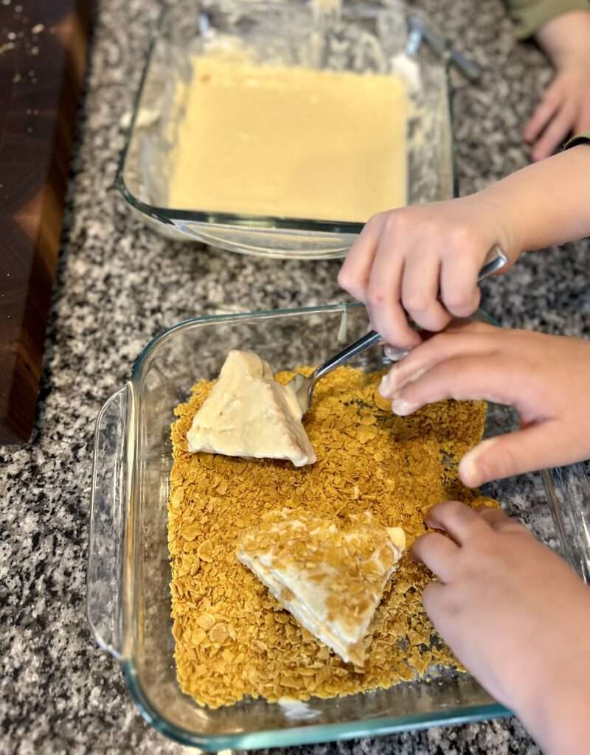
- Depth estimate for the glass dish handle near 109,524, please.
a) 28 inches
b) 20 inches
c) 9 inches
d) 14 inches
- b)
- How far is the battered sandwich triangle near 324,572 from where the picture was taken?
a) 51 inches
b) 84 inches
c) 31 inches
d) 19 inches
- d)
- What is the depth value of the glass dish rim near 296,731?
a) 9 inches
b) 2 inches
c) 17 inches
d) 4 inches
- c)
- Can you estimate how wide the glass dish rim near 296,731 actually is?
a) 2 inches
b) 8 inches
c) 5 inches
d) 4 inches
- b)
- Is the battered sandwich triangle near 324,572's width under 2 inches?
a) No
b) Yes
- a)
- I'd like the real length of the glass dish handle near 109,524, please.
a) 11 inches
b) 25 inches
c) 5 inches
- c)
